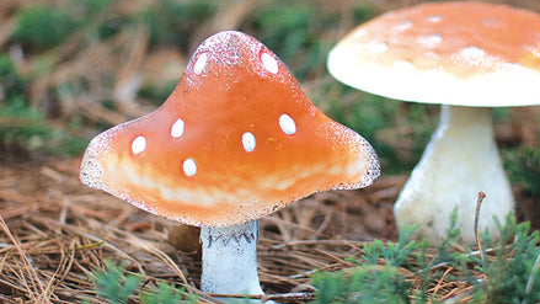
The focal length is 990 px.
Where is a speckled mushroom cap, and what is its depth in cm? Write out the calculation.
Pixel: (228, 142)
Endpoints: (83, 159), (358, 134)
Span in the image = √((358 − 83)² + (159 − 134)²) = 276 px
Real span ≈ 17.7 cm
Distance from the camera = focal length × real span / span in the image = 990 × 17.7 / 276 = 63.5 cm
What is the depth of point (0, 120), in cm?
90.3
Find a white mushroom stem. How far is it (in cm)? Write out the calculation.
Pixel: (456, 179)
Endpoints: (433, 243), (484, 107)
Span in the image = √((484 − 433)² + (243 − 107)²) = 145 px
Real span ≈ 11.2 cm
Distance from the camera = focal length × real span / span in the image = 990 × 11.2 / 145 = 76.5 cm
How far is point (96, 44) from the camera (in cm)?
112.7
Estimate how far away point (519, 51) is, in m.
0.695
